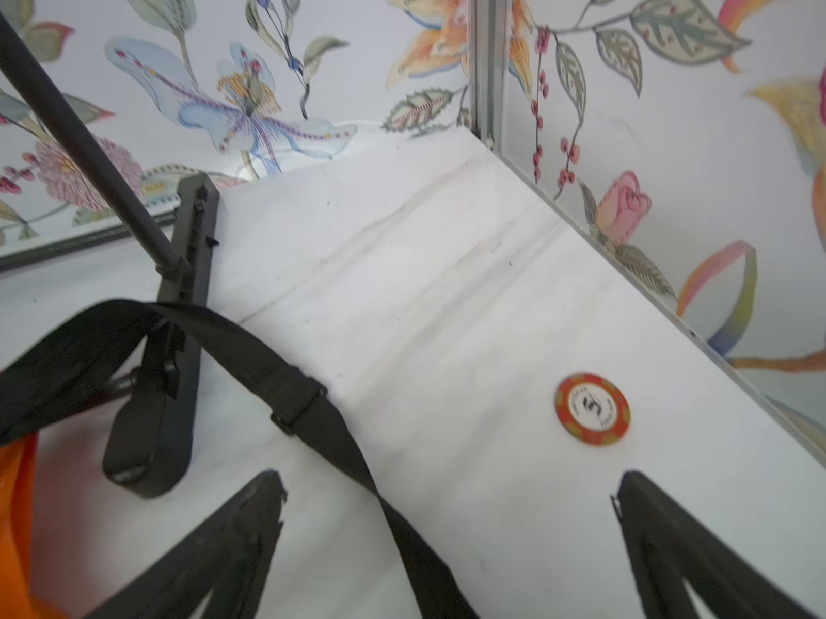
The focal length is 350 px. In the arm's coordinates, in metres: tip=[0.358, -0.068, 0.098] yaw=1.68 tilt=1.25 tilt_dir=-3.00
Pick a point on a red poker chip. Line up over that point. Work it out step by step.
Red poker chip: at (591, 408)
Where the gripper would land: (462, 563)
Offset right in the picture ≈ 0.075 m
Offset up in the picture ≈ 0.066 m
Picture right, in the arm's axes = (cos(yaw), sin(yaw)) = (cos(1.68), sin(1.68)) = (-0.109, 0.994)
Picture up, in the arm's axes = (-sin(yaw), cos(yaw)) = (-0.994, -0.109)
Move = offset right · picture right + offset up · picture up = 0.075 · (-0.109, 0.994) + 0.066 · (-0.994, -0.109) = (-0.074, 0.067) m
Target = tip + move = (0.358, -0.068) + (-0.074, 0.067) = (0.284, -0.001) m
Length of the move = √((-0.074)² + 0.067²) = 0.100 m
Lined up before the move (within 0.02 m)? 0.100 ≥ 0.02, so no
